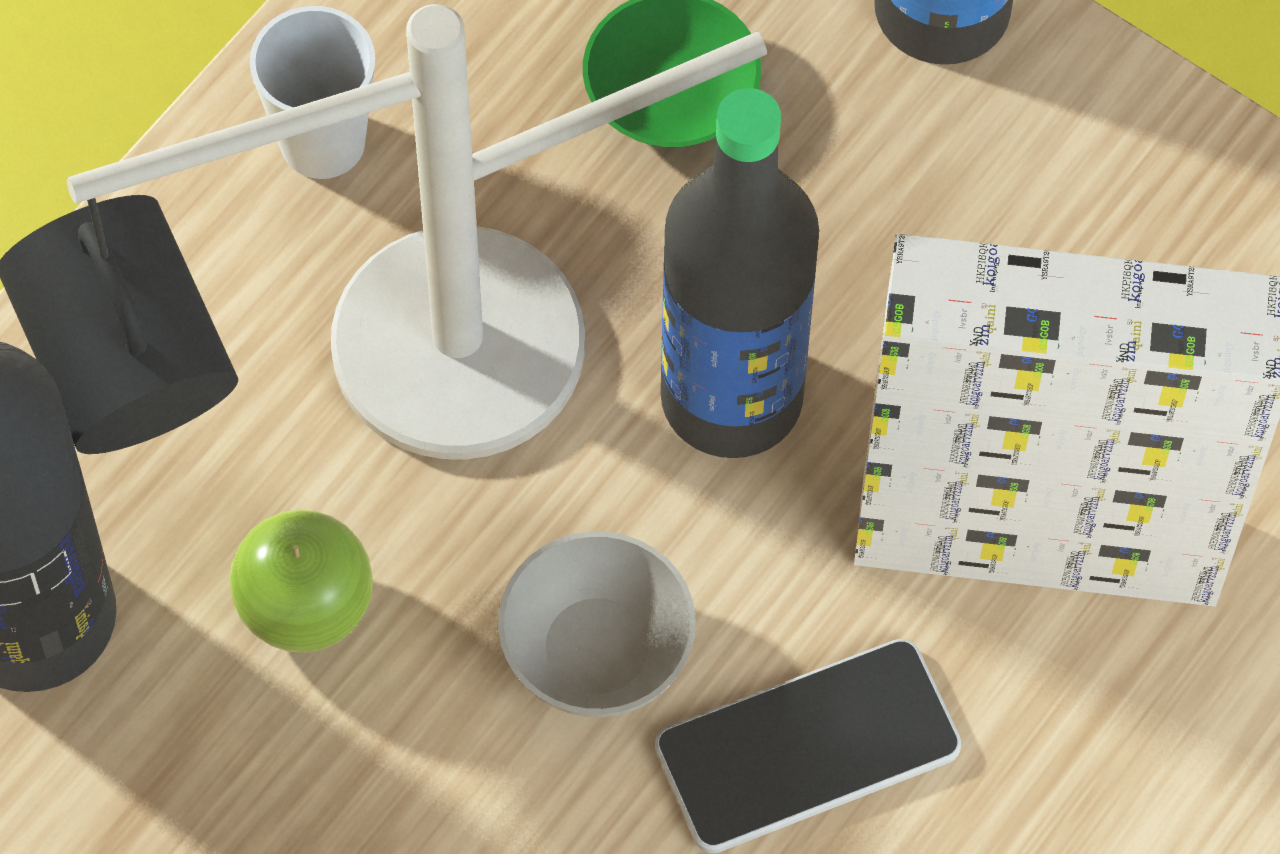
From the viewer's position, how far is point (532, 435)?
7.343ft

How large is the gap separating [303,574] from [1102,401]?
0.419 metres

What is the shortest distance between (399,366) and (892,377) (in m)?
0.343

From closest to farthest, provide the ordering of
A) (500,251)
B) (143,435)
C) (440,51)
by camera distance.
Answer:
(440,51) < (143,435) < (500,251)

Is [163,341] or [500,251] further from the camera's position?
[500,251]

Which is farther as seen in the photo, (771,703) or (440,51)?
(771,703)

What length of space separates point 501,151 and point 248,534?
0.797 ft

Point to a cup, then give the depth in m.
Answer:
(310, 72), 2.295 m

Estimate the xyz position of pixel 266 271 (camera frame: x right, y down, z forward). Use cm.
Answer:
(-20.1, -8.4, 228.3)

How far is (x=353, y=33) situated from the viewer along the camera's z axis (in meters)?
2.252

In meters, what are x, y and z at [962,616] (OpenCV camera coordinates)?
(0.167, 0.098, 2.202)

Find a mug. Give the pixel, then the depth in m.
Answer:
(117, 324), 2.041 m

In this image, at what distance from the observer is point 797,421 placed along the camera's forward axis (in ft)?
7.375

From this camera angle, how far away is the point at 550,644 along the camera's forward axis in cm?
218.9

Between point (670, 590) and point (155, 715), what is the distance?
271 millimetres

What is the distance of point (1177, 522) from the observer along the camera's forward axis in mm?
2115

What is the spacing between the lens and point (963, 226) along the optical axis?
2.298m

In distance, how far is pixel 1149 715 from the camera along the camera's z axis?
2.179 m

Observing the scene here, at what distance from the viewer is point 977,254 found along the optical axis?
198.4 centimetres
